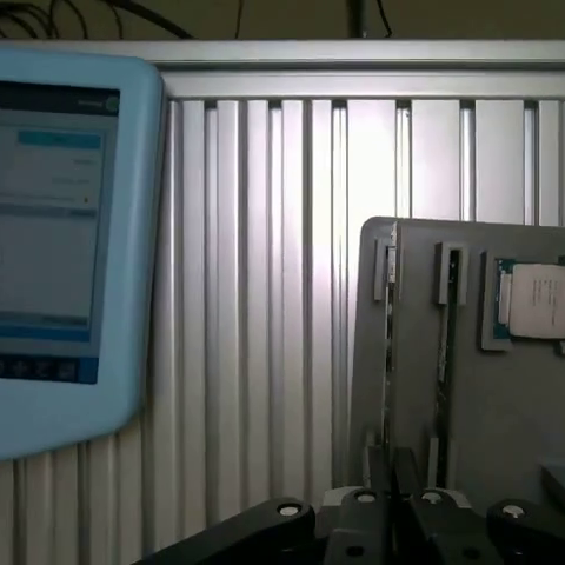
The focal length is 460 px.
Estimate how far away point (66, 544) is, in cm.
28.7
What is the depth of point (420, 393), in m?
0.277
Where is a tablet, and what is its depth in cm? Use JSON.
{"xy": [68, 124], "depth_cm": 25.9}
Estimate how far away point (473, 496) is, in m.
0.277
